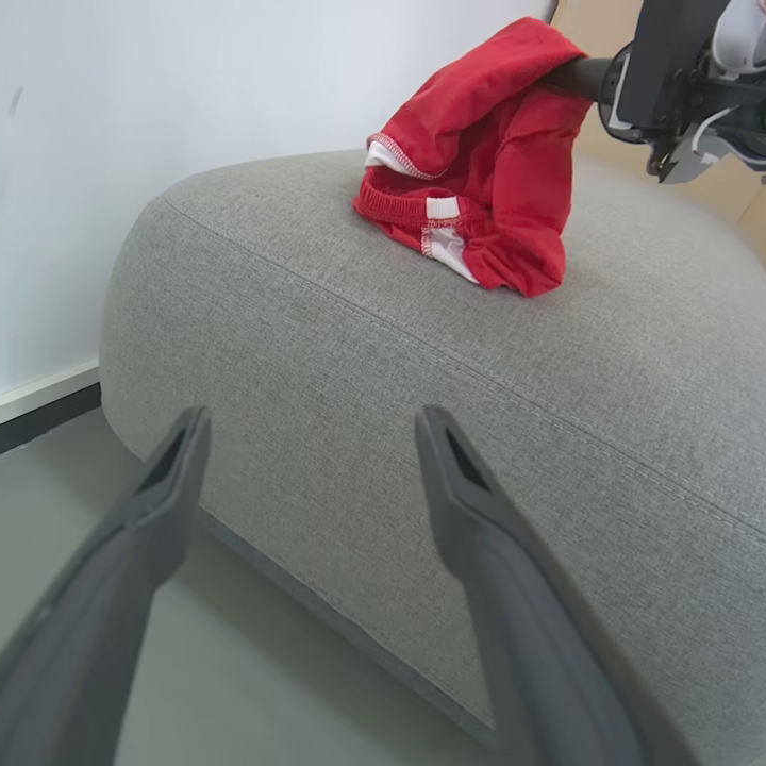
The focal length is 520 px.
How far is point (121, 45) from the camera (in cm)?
42.5
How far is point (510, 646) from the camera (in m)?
0.069
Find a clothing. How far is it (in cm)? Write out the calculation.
Pixel: (466, 187)
Edges: (383, 128), (572, 166)
Size in pixels = √((572 - 383)² + (166 - 128)²) = 193 px
Actual size ≈ 12.8 cm
Distance = focal length × actual size / size in pixels = 520 × 12.8 / 193 = 34.5 cm
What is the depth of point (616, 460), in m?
0.270
